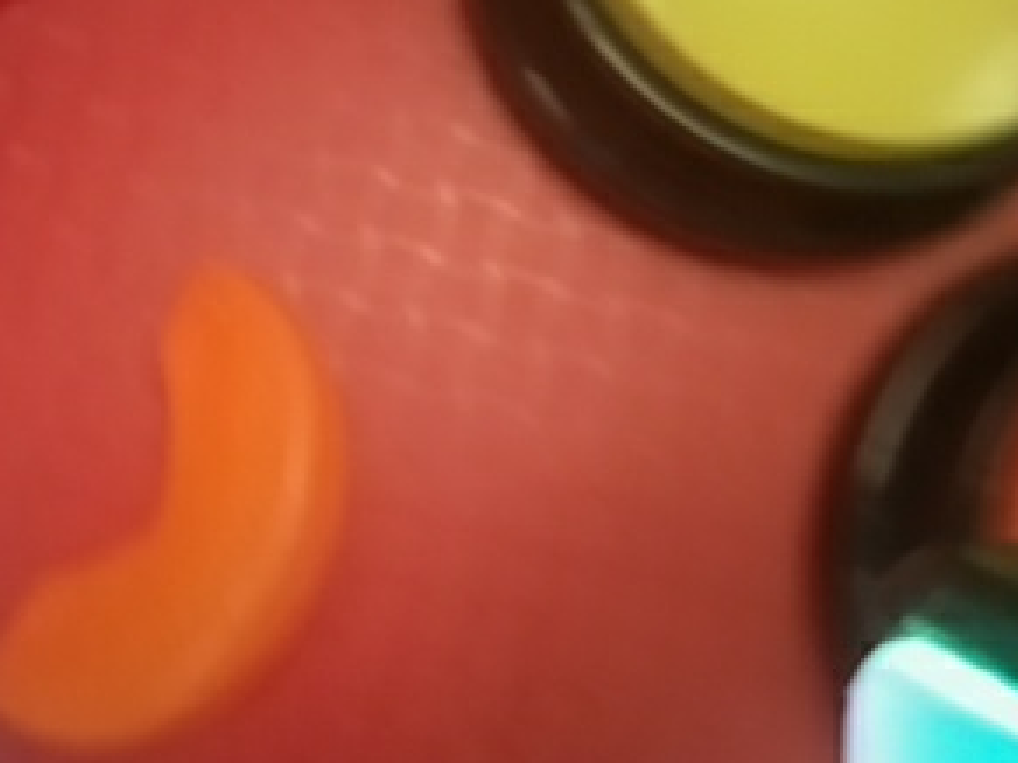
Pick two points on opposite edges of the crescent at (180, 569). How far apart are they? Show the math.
Physical size ≈ 5.6 cm
Opposite edges: (84, 751), (305, 338)
Size in pixels = √((305 − 84)² + (751 − 338)²) = 468 px
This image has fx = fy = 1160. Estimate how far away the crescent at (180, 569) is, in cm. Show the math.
Depth = focal length × physical size / size in pixels = 1160 × 5.6 / 468 = 13.9 cm
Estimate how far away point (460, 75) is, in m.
0.151
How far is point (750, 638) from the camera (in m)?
0.148
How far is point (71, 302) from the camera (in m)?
0.145
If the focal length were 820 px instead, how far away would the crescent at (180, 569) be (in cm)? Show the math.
Depth = focal length × physical size / size in pixels = 820 × 5.6 / 468 = 9.8 cm
